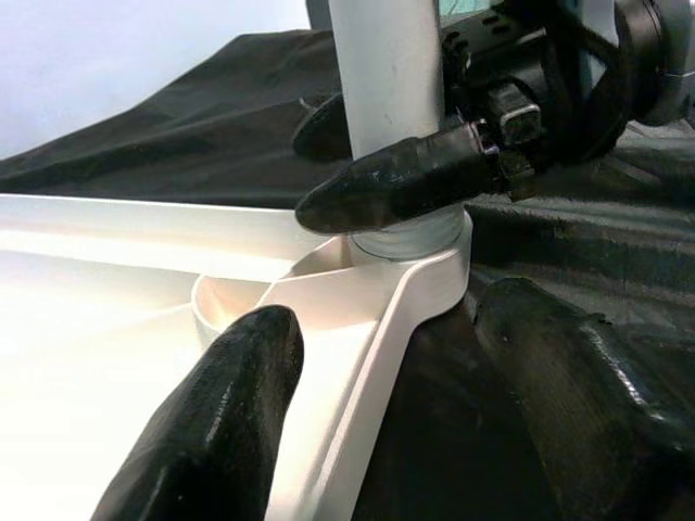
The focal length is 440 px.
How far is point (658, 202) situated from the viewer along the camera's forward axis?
231 mm

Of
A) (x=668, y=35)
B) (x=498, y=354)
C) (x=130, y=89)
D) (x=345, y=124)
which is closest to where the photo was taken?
(x=498, y=354)

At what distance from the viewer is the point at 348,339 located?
187 millimetres

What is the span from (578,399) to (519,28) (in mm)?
135

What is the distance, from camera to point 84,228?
0.281 metres

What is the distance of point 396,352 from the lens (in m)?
0.174

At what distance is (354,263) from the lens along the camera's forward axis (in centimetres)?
20.5

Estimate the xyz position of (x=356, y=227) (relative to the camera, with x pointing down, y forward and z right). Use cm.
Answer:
(-1.4, 17.1, 0.2)

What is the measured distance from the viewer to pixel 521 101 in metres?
0.142

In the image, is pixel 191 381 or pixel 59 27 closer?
pixel 191 381

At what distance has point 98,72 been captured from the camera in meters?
0.552

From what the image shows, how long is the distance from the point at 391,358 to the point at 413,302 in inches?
1.28

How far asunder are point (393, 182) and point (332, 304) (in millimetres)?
65

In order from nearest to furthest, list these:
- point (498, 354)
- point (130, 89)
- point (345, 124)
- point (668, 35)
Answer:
point (498, 354) → point (668, 35) → point (345, 124) → point (130, 89)

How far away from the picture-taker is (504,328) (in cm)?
9.1

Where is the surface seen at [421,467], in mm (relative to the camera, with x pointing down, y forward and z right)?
(69, 149, 24)

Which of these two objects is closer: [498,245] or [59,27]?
[498,245]

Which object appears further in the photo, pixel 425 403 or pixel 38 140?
pixel 38 140

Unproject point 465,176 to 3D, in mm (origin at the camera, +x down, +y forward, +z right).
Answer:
(-30, 153, 40)

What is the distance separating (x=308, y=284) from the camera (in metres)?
0.193

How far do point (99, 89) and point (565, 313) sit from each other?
2.124ft

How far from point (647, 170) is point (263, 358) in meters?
0.268

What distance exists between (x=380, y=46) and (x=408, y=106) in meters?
0.023
